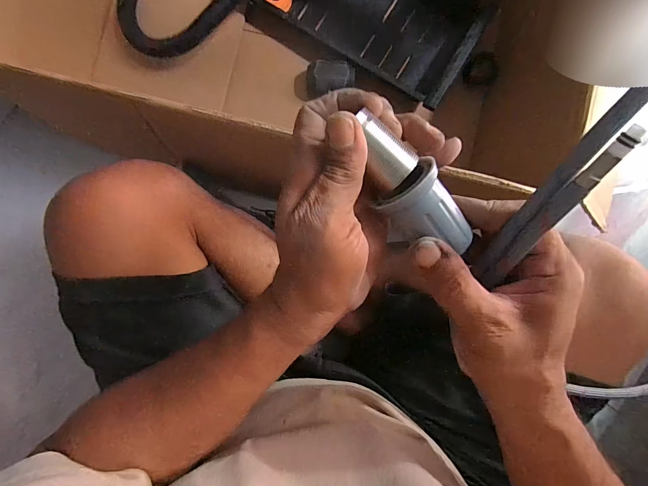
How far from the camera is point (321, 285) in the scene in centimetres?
19.9

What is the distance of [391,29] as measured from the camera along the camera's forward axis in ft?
1.97

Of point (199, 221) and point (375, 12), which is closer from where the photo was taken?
point (199, 221)

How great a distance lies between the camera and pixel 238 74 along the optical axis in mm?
587

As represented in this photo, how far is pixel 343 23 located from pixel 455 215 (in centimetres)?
52.5

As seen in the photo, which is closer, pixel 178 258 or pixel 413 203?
pixel 413 203

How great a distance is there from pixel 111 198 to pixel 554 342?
1.180 feet

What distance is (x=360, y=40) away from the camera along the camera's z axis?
1.945 ft

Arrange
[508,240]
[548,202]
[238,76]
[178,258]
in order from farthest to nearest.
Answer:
[238,76] → [178,258] → [508,240] → [548,202]

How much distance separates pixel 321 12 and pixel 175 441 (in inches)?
25.76

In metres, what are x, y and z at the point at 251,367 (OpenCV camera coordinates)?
(-0.047, 0.080, 0.223)

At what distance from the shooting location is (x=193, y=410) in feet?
0.77

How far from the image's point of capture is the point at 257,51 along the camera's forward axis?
59.2cm

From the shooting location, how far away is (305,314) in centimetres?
21.1

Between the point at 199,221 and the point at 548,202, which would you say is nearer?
the point at 548,202

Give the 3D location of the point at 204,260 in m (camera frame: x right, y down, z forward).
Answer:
(-0.124, 0.018, 0.354)

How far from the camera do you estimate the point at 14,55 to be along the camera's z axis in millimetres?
438

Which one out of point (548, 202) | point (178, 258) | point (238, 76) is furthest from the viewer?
point (238, 76)

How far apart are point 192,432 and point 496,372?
205mm

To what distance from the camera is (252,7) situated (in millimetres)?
573

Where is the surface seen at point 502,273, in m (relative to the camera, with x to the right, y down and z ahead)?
(0.113, 0.019, 0.225)

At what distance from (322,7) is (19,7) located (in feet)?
1.44

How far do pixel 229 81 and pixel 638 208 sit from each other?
0.74 m
